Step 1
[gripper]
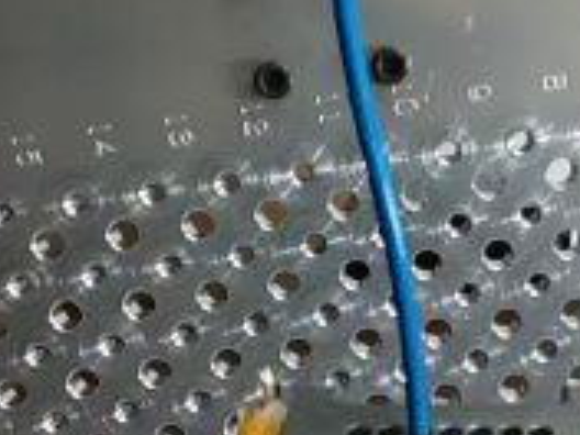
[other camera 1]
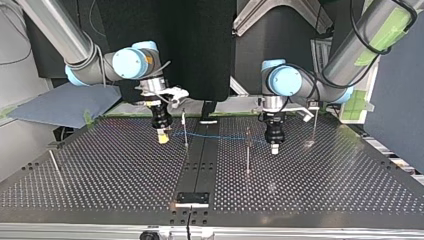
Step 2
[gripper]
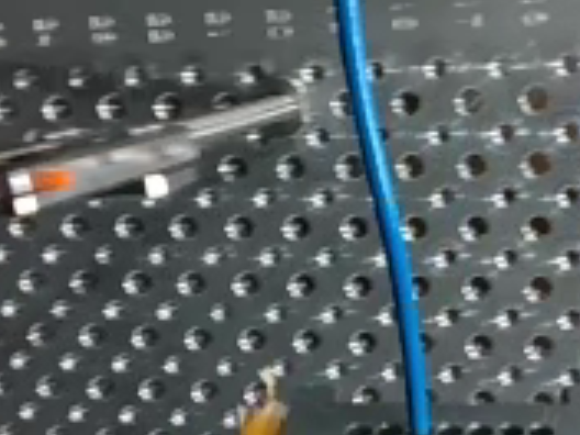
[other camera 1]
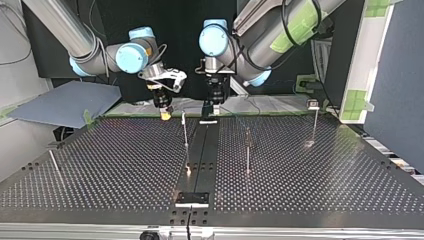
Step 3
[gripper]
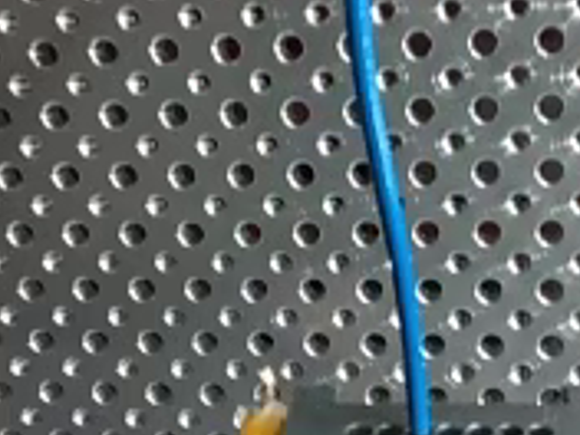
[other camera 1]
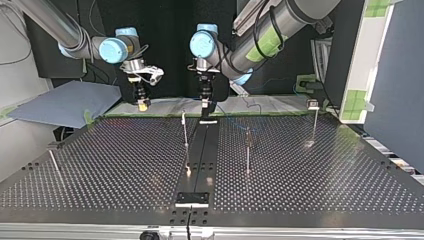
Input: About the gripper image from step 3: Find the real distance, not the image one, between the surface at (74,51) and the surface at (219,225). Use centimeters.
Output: 7.0cm
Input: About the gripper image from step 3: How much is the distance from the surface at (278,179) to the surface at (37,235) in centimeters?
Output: 8.8cm
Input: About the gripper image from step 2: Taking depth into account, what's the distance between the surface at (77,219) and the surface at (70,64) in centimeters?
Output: 5.3cm
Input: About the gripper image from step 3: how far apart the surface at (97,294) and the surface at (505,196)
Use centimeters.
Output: 14.7cm
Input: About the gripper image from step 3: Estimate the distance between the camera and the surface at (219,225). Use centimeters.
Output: 33.8cm
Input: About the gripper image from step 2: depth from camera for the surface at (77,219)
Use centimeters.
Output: 36.1cm
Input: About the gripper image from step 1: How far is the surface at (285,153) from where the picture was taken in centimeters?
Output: 27.0cm
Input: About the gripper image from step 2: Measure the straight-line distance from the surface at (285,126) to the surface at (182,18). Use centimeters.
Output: 4.7cm
